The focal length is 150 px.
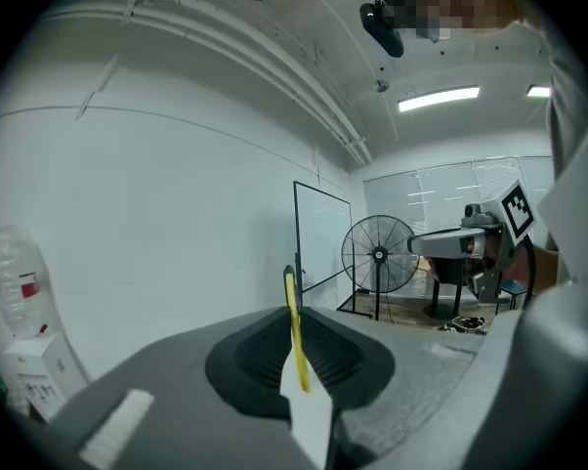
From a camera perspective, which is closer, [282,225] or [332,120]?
[282,225]

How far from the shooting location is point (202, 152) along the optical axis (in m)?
0.866

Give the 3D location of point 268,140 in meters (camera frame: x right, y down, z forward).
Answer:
(-0.263, -0.967, 1.333)

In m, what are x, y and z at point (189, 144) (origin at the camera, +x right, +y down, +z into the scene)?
(-0.719, -0.630, 0.794)

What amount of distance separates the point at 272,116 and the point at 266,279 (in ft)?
5.717

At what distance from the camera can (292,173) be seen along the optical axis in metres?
1.573

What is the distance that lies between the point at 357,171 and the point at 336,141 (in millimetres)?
776

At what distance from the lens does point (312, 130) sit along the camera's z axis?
6.615ft

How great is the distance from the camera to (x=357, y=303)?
2.371 meters

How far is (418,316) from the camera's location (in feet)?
5.183

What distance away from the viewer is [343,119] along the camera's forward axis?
151.5 cm

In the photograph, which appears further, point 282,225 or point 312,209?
point 282,225

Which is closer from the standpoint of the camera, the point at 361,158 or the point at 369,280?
the point at 369,280

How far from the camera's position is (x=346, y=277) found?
2.377 meters

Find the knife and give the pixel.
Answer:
[294, 327]

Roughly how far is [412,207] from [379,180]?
2.660ft

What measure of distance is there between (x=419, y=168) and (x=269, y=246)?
287.5 cm

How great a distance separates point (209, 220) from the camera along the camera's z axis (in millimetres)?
901
